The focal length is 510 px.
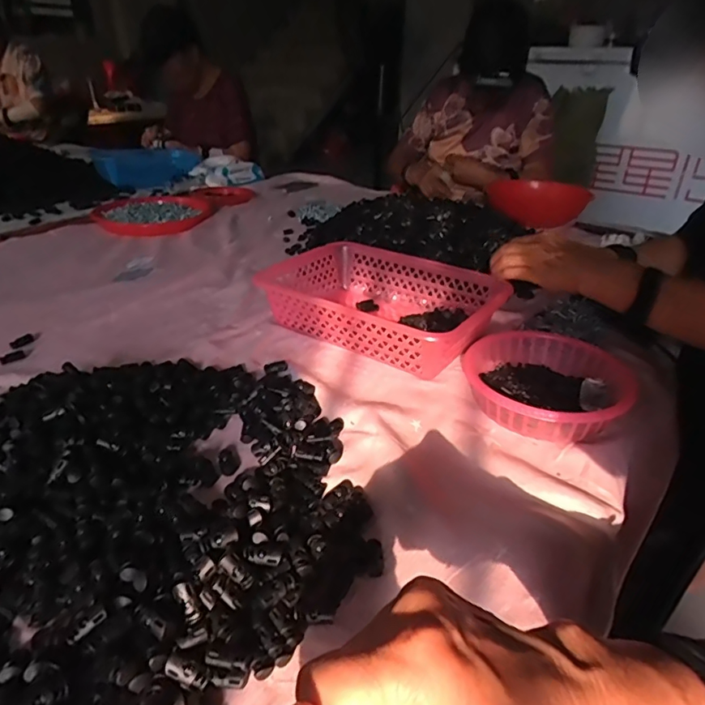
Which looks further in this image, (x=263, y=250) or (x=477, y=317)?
(x=263, y=250)

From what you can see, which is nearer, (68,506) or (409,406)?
(68,506)

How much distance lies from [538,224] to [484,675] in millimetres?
1295

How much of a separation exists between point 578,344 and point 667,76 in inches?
12.81

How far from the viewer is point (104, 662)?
0.980 ft

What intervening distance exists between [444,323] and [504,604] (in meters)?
0.373

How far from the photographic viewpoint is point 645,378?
620 mm

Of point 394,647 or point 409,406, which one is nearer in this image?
point 394,647

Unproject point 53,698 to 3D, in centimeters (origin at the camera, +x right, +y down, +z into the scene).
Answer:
(-16.4, 19.0, 28.0)

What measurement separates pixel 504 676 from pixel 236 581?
21.7 cm

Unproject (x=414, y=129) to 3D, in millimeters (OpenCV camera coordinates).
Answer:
(169, -607, 1390)

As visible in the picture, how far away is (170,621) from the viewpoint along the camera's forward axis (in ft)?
1.052

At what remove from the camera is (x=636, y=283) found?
607 mm

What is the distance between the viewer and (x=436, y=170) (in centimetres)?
124.1

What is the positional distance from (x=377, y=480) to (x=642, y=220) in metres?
2.123

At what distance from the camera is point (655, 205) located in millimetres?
1988

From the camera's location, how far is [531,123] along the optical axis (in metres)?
1.261

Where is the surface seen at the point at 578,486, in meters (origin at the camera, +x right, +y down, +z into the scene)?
(0.202, 0.120, 0.457)

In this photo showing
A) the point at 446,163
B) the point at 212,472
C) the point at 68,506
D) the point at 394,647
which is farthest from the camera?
the point at 446,163

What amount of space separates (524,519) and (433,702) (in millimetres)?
279

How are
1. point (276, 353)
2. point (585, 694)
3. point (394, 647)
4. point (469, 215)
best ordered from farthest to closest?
1. point (469, 215)
2. point (276, 353)
3. point (585, 694)
4. point (394, 647)

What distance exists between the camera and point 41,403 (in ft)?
1.510

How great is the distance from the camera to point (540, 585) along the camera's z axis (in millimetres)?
373
